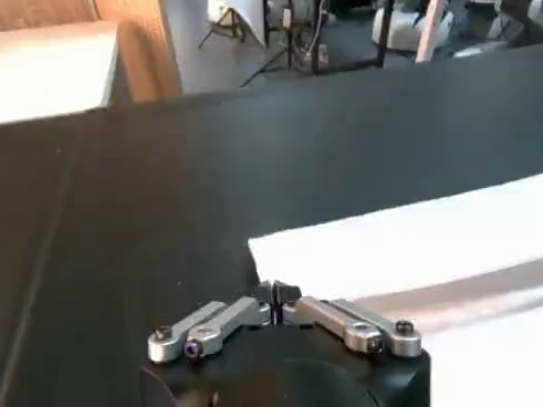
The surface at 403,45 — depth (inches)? 112.8
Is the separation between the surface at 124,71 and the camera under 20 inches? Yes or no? no
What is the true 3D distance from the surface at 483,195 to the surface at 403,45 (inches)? 113.6
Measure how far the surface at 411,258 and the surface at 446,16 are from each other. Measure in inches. 125.1
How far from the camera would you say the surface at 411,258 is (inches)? 12.0
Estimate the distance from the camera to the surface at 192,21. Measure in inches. 151.8
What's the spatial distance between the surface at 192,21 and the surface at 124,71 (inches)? 126.7
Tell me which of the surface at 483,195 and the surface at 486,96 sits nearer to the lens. surface at 483,195
